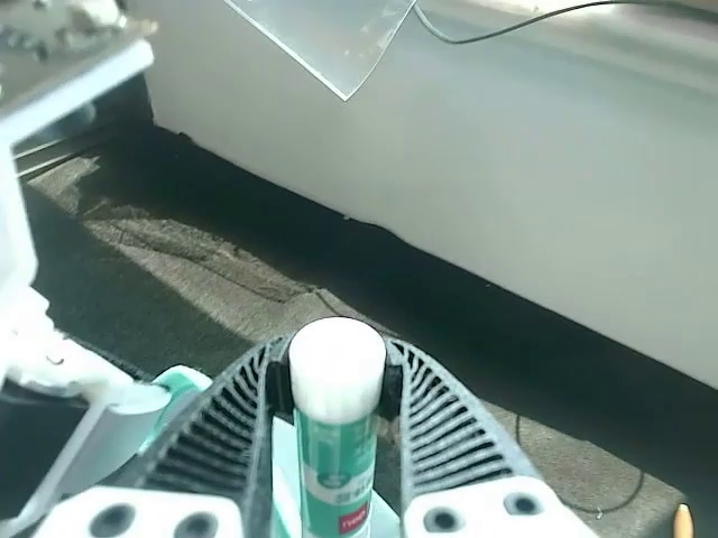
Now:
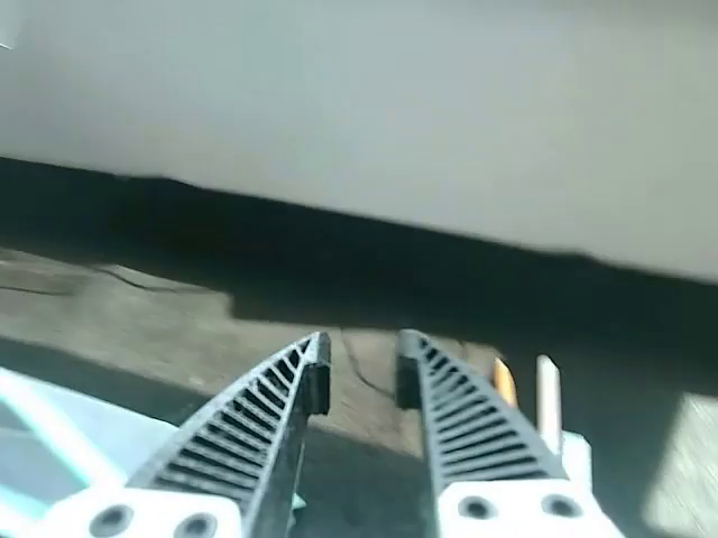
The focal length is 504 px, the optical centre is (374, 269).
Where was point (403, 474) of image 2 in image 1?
out of view
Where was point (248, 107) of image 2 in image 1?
[488, 185]
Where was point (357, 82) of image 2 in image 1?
[609, 188]
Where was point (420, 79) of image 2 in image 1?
[678, 200]
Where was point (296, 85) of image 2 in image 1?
[545, 177]
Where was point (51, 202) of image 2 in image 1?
[279, 220]
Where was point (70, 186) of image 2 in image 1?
[297, 212]
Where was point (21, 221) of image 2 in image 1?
[253, 229]
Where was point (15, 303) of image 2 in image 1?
[233, 294]
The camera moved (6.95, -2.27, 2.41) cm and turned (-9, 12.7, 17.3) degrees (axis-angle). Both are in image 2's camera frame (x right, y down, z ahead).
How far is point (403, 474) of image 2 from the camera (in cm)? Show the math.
Match in image 1: out of view, so can't triangulate
Estimated depth ≈ 35.0 cm
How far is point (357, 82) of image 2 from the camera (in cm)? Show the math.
Match in image 1: (609, 188)
Lens distortion: small
Without the rotation = (609, 188) rotated by (9, -12.7, -17.3) degrees = (448, 64)
Disparity in x = 448 - 357 = 91 px
Pixels from centre = 448 - 374 = 74 px
Depth = (focal length · move right - pixels from centre · move ahead) / disparity = (504 · 6.95 - 74 · 2.41) / 91 = (3502.8 - 178.34) / 91 = 3324.46 / 91 = 36.5 cm
